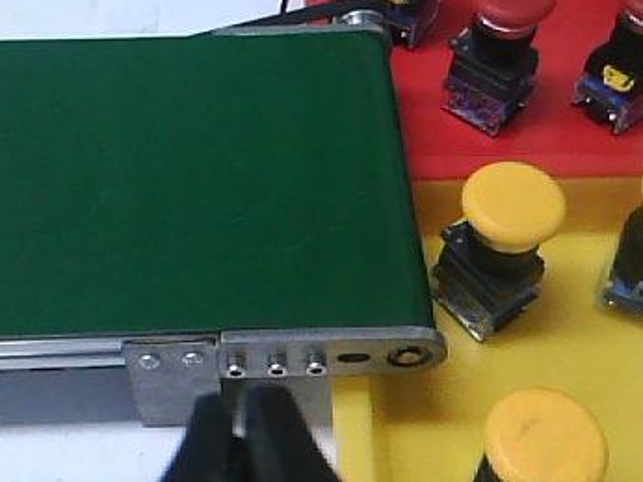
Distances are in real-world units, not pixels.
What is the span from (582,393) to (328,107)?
0.157 metres

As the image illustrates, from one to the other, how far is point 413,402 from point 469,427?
0.077 ft

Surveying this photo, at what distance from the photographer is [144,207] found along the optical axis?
346 mm

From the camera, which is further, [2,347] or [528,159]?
[528,159]

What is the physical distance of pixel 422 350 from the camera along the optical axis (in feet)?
1.075

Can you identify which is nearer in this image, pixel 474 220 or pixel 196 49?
pixel 474 220

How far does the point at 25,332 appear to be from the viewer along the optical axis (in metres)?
0.313

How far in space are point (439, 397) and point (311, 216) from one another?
9.7 cm

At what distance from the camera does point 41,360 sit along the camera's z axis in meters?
0.317

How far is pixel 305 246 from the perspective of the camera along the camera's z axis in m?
0.340

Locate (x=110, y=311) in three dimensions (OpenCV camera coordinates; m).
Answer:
(-0.075, 0.025, 0.320)

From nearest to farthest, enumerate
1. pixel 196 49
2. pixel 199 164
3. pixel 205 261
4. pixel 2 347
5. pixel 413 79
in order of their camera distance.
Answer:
1. pixel 2 347
2. pixel 205 261
3. pixel 199 164
4. pixel 196 49
5. pixel 413 79

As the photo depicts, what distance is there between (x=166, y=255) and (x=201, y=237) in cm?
1.5

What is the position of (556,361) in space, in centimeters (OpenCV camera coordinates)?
(9.8, 5.0, 39.7)

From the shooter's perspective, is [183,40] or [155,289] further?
[183,40]

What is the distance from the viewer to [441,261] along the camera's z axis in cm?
39.2

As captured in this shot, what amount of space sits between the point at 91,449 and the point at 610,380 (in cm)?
21.4

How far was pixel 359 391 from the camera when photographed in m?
0.354

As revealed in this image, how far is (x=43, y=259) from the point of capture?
330 millimetres

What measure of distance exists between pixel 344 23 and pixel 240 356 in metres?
0.172

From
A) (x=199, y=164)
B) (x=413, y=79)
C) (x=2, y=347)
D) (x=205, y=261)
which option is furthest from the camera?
(x=413, y=79)

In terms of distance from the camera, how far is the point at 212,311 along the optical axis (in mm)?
322

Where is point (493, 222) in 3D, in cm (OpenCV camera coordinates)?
(6.3, -0.7, 34.2)
